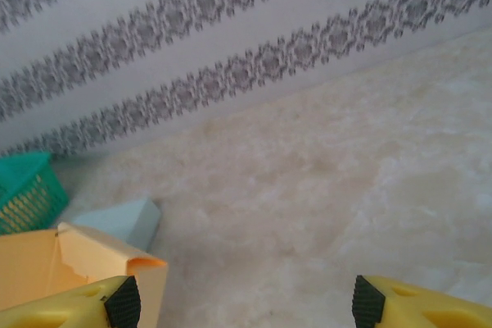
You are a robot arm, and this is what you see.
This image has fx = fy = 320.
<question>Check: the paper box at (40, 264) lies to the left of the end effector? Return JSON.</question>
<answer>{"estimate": true}</answer>
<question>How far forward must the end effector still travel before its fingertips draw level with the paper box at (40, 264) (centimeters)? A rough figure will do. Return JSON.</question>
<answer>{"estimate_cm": 13}</answer>
